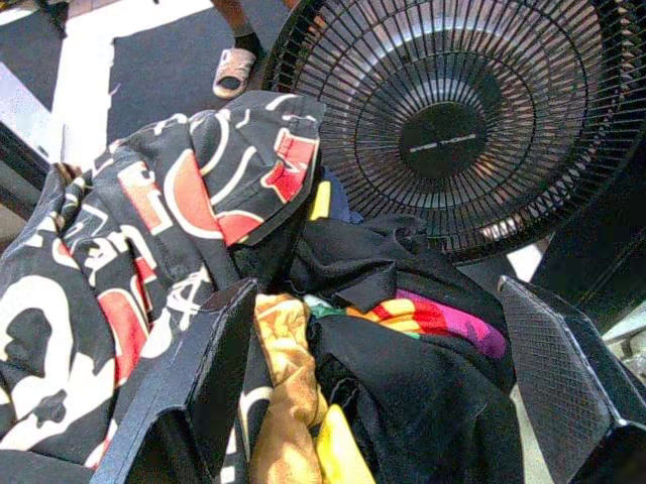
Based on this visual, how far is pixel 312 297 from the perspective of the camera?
261mm

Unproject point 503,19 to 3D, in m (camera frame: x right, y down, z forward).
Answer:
(0.133, -0.172, 0.319)

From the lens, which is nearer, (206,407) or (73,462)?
(206,407)

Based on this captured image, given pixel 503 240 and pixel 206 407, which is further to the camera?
pixel 503 240

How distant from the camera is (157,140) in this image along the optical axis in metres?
0.26

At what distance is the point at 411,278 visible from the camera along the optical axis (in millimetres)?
249

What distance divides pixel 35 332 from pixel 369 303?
169mm

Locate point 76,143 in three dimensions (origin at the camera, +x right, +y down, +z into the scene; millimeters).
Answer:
(-697, -276, 1136)

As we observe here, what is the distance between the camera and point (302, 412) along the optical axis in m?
0.20

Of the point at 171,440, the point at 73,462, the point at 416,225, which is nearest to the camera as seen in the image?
the point at 171,440

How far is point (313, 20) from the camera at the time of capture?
32.2cm

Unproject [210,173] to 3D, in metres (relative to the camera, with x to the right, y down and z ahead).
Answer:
(-0.067, -0.039, 0.234)

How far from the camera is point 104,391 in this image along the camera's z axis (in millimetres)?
168

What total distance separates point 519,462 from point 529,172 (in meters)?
0.28

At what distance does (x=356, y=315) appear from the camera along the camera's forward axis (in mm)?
241

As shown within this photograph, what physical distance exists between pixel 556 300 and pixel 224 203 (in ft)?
0.57

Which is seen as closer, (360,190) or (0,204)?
(360,190)

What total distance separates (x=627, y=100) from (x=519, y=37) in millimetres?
114

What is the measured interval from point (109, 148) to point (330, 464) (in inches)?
10.00

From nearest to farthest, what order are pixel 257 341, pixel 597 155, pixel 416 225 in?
1. pixel 257 341
2. pixel 416 225
3. pixel 597 155

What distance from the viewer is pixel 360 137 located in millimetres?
390

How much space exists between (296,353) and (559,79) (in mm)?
316

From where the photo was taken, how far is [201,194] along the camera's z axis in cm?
22.1
